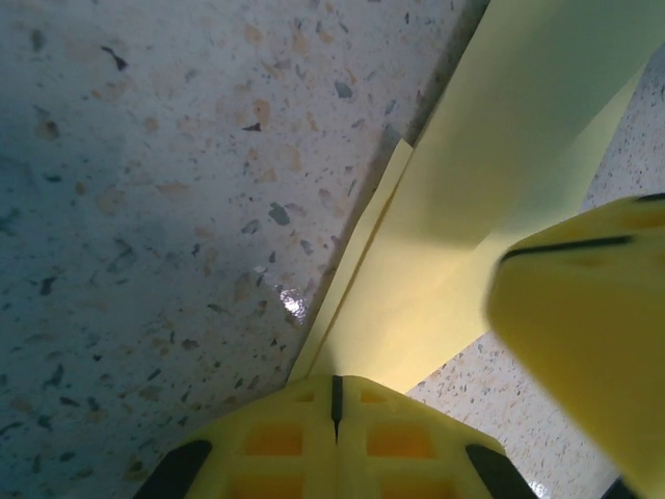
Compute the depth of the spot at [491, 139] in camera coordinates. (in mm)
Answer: 107 millimetres
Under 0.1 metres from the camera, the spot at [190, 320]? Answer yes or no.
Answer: Yes
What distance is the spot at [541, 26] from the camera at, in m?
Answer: 0.108 metres
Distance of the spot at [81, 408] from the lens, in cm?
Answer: 6.3 centimetres
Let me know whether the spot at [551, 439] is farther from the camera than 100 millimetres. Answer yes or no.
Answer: Yes
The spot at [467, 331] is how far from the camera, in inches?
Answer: 4.9 inches
